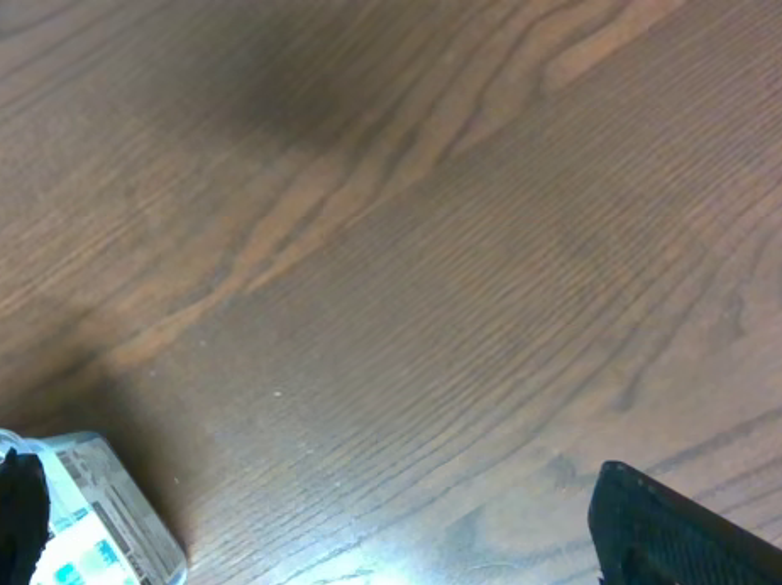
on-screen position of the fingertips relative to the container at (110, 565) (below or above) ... above
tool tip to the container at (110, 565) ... 23.1 cm
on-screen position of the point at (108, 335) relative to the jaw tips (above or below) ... above
